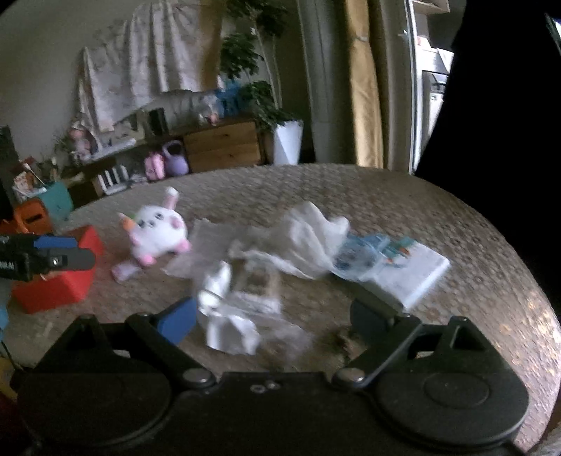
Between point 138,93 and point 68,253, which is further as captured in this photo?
point 138,93

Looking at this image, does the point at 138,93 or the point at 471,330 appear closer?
the point at 471,330

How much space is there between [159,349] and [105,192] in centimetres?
221.3

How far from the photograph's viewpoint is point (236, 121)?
1.634 metres

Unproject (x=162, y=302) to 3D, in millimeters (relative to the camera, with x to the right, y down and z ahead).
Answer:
(-160, 89, 339)

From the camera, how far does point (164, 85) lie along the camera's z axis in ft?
4.973

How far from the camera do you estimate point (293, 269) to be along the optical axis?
1.085 ft

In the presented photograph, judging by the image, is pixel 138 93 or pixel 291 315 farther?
pixel 138 93

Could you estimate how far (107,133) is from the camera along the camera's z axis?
1676 millimetres

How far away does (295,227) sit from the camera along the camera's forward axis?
0.366m

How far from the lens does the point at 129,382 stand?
0.048 meters

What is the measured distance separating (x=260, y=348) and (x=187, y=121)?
1.998 meters

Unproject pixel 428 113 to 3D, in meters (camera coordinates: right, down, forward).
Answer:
(0.956, -0.787, 1.295)

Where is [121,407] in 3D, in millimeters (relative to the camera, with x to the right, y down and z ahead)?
(-32, 35, 39)

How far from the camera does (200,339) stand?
282 mm

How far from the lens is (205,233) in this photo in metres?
0.469

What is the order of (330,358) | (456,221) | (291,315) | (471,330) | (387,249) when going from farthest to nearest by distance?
(456,221) > (387,249) > (291,315) > (330,358) > (471,330)

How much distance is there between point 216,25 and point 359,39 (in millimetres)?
1004

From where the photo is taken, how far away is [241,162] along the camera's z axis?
1.746 m

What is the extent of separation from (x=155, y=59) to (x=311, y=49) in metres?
1.092

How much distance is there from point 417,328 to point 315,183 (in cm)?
54.5

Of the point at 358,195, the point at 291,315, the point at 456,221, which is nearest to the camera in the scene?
the point at 291,315

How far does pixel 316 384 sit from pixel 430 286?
29.2 cm
